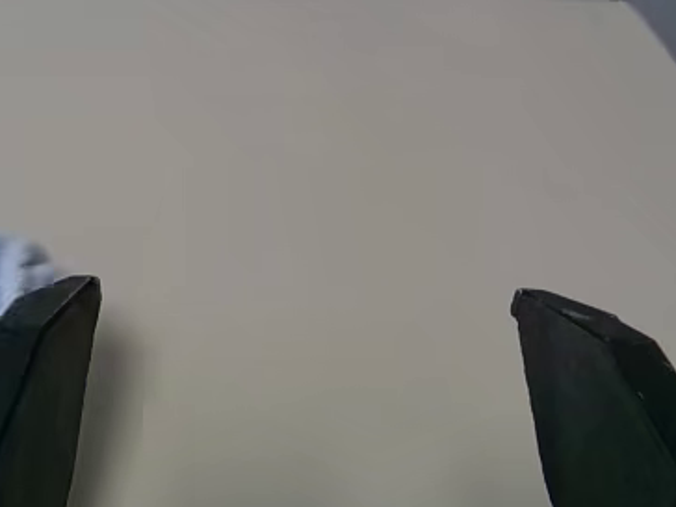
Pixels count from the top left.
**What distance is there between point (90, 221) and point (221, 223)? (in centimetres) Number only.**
4

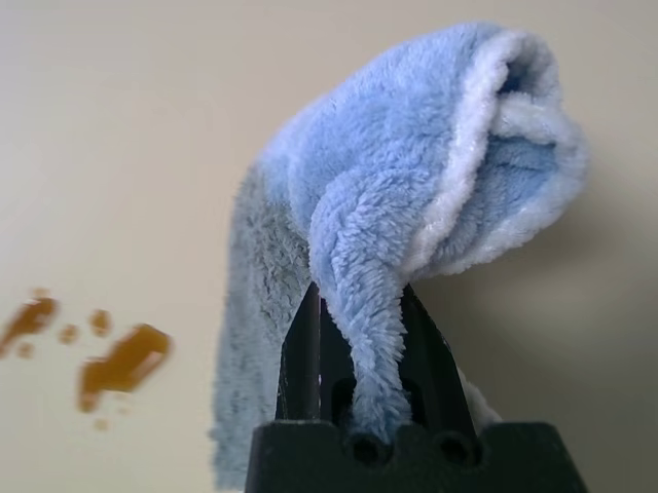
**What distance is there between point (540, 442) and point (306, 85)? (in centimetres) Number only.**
21

